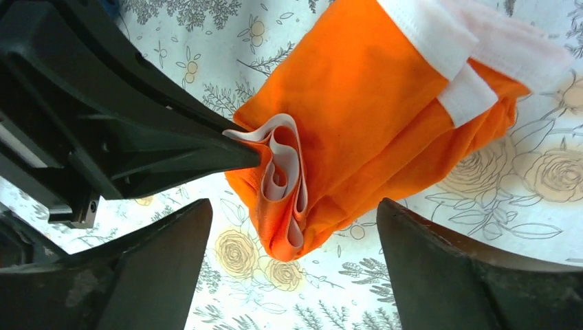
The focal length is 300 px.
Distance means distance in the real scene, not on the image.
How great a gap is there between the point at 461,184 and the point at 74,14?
192mm

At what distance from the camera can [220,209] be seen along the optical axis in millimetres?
230

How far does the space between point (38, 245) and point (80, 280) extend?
1.247 feet

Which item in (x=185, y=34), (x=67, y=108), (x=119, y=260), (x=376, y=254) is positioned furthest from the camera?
(x=185, y=34)

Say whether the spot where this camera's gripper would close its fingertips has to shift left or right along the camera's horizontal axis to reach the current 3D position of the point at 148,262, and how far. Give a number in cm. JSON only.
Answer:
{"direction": "left", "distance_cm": 4.3}

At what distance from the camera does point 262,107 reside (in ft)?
0.59

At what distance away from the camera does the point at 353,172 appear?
15.3cm

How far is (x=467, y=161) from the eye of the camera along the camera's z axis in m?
0.16

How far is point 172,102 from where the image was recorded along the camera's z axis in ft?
0.47

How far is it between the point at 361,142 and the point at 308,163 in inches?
1.29

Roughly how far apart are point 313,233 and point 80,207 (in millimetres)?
119

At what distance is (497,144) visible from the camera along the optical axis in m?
0.15

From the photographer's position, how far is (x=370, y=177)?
0.498ft

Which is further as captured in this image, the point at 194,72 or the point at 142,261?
the point at 194,72

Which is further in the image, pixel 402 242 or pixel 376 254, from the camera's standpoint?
pixel 376 254

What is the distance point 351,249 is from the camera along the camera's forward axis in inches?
7.59

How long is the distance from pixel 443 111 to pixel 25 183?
7.05 inches

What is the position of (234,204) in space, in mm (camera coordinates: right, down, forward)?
(-45, 27, 225)

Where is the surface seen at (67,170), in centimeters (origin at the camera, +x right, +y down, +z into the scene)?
(-10.5, 0.1, 13.6)

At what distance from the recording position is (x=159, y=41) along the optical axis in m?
0.23

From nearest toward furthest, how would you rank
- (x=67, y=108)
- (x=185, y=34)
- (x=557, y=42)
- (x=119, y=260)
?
(x=119, y=260)
(x=67, y=108)
(x=557, y=42)
(x=185, y=34)

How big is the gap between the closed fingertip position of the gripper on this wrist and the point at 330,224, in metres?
0.03

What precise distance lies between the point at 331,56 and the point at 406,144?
0.06m

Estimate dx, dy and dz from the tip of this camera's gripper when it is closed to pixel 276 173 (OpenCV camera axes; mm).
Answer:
(-9, -16, 13)

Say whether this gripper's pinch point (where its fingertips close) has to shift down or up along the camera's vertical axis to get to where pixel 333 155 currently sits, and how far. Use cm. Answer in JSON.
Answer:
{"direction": "up", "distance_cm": 2.5}

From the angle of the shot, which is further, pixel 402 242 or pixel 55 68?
pixel 402 242

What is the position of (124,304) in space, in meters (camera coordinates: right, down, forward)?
(-0.044, 0.035, 0.076)
